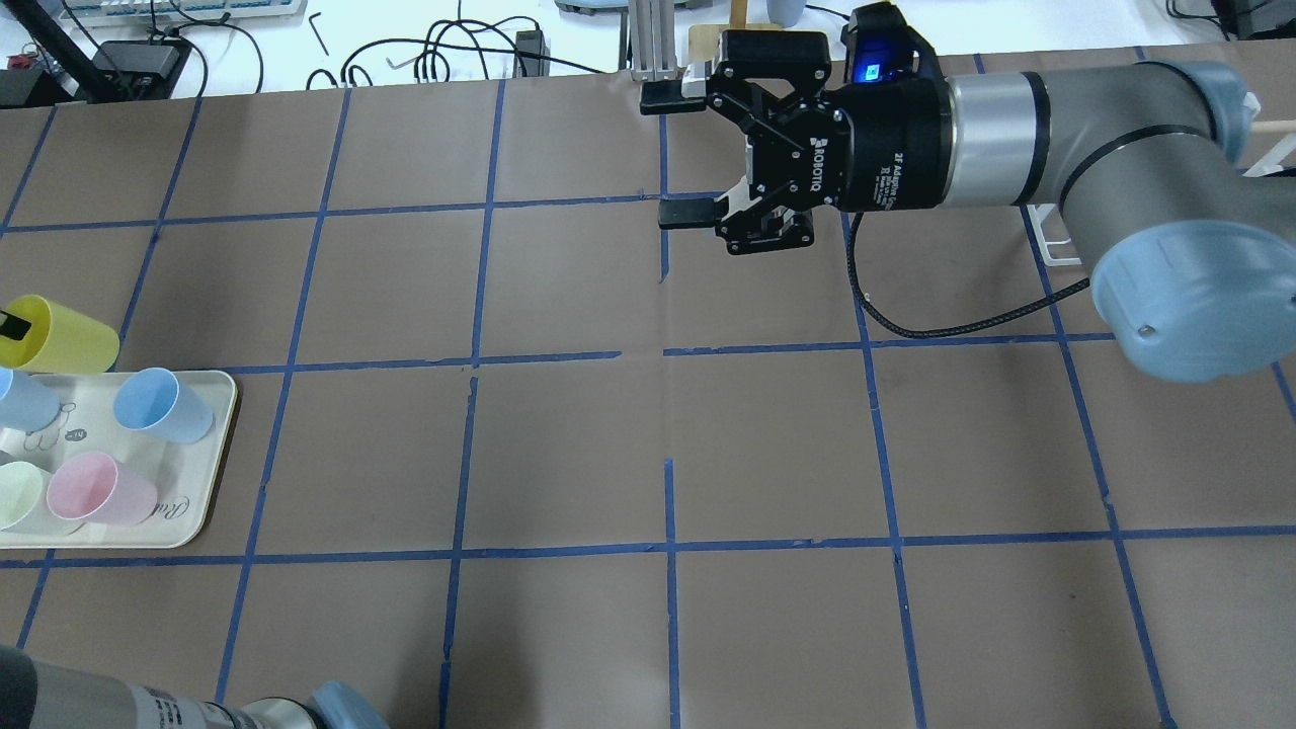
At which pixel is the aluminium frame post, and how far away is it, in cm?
(652, 22), 97.3 cm
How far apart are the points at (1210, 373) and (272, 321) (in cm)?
97.7
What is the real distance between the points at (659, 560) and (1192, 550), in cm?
56.8
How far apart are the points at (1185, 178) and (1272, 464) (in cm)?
67.3
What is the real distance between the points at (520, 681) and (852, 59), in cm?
65.6
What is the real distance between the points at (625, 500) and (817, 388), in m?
0.269
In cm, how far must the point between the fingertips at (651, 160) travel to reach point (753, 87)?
7.6
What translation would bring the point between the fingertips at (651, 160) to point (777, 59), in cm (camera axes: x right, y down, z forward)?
6.5, -3.1, -7.4
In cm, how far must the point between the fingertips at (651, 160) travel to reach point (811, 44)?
11.5
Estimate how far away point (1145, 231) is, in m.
0.325
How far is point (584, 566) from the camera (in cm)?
77.9
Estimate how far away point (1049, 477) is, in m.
0.797
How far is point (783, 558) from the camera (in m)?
0.772
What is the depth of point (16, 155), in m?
1.089
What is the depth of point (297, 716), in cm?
50.2
